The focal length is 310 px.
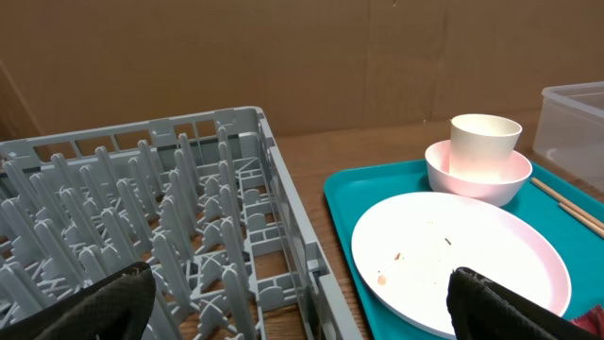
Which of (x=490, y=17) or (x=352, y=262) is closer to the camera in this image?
(x=352, y=262)

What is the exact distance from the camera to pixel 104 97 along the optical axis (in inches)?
21.07

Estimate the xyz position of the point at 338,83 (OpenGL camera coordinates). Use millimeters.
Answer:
(66, 163, -571)

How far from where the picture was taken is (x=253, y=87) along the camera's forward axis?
0.556m

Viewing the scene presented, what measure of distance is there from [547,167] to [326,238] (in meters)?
0.354

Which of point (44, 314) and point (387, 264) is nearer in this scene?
point (44, 314)

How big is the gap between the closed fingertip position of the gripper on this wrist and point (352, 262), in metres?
0.221

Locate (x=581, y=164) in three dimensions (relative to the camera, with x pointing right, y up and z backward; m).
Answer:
(0.377, 0.008, -0.410)

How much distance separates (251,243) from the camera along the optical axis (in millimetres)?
340

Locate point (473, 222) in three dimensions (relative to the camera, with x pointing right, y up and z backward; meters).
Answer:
(0.189, -0.057, -0.338)

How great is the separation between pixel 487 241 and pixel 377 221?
0.369 ft

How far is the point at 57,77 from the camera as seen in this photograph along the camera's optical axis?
50.9 centimetres

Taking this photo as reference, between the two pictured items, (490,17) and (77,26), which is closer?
(77,26)

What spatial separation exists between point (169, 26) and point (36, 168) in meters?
0.283

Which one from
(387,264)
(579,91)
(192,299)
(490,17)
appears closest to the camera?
(192,299)

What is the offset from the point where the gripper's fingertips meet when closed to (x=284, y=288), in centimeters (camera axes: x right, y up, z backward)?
(-1.6, -7.6, -19.2)

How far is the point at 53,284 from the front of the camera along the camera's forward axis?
304 millimetres

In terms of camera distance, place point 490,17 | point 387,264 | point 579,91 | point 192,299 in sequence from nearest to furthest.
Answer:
point 192,299
point 387,264
point 579,91
point 490,17

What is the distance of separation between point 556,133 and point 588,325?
309 mm

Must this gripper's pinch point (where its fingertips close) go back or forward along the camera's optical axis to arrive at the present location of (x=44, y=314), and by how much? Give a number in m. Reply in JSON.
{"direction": "back", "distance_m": 0.034}

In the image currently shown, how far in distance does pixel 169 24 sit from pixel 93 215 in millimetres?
314

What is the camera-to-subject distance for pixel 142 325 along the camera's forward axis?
0.088 meters

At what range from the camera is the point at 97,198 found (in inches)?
15.72

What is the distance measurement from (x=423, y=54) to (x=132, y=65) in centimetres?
51.2

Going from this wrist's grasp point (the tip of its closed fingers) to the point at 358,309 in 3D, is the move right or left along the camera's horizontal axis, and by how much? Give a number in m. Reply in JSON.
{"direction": "right", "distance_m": 0.050}

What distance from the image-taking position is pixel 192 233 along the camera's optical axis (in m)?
0.364

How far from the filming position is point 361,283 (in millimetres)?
285
